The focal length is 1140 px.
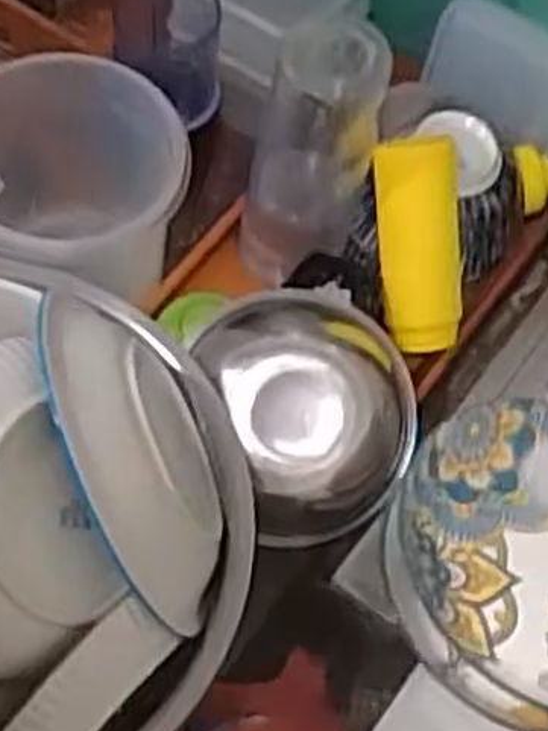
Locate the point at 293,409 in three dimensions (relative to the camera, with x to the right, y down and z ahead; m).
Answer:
(0.013, 0.031, 0.773)

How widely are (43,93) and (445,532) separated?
0.492 m

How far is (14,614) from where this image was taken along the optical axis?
1.976 ft

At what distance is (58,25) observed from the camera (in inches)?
40.65

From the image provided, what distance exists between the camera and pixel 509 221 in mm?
960

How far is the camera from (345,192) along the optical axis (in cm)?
86.6

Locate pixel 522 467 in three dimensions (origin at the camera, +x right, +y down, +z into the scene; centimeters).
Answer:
(17.0, 7.1, 79.0)

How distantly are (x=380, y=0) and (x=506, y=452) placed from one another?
437 millimetres

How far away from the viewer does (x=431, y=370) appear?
3.126 feet

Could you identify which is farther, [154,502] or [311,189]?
[311,189]

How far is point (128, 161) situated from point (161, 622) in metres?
0.424

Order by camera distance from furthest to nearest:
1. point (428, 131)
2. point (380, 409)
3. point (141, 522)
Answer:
point (428, 131) → point (380, 409) → point (141, 522)

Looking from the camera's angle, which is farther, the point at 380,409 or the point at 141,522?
the point at 380,409

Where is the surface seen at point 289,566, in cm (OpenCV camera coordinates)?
(1.2, 15.2, 85.4)

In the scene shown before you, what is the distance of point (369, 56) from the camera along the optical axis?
79.4 cm

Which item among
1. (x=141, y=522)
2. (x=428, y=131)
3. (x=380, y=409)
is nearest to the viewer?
(x=141, y=522)

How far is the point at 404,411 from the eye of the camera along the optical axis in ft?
2.791

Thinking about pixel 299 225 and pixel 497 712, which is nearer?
pixel 497 712

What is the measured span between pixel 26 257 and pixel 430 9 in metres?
0.424

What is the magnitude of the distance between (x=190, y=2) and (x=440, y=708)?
0.572 metres

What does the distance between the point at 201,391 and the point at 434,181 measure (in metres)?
0.244

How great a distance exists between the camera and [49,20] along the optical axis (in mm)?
1027

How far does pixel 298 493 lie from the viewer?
785mm
